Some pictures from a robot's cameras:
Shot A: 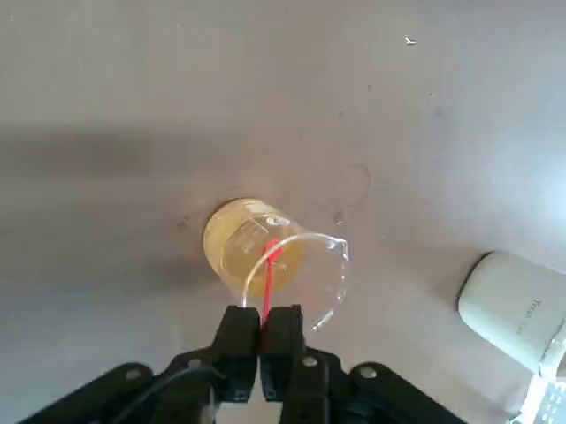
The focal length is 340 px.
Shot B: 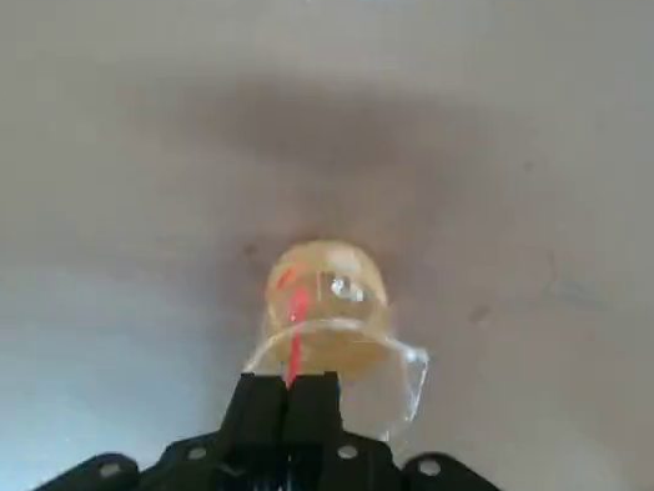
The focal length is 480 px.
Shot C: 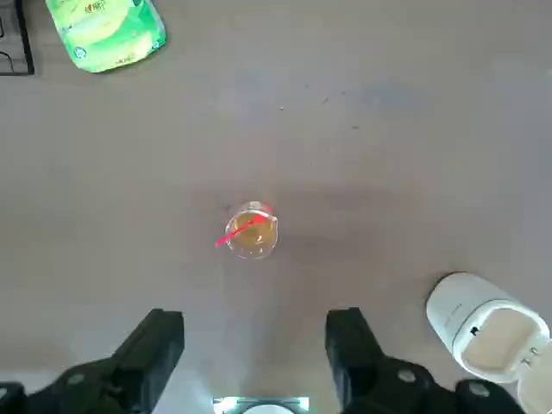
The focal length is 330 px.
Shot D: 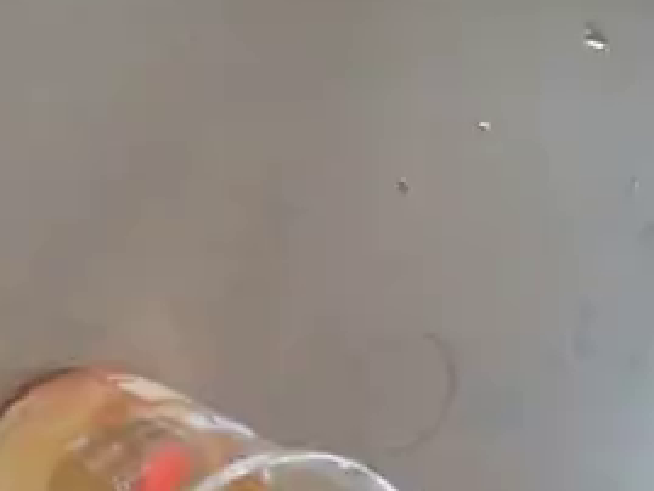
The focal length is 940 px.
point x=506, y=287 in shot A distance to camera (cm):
44
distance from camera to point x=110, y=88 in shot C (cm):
54
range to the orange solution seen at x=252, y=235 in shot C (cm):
54
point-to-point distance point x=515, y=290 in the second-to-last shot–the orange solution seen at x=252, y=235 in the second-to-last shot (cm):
51
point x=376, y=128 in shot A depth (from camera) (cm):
32
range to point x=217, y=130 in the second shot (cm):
25
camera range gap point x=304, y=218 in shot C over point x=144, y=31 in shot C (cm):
10
